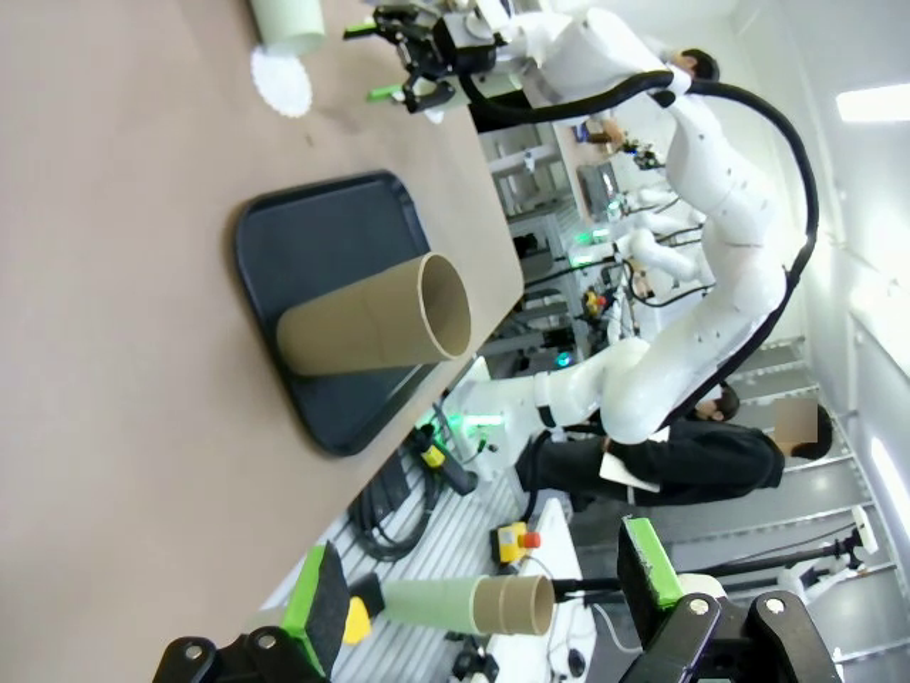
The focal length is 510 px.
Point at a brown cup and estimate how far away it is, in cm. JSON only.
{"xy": [377, 325], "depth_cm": 37.0}
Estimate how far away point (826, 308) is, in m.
3.553
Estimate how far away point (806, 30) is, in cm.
250.2
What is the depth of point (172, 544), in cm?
30.4
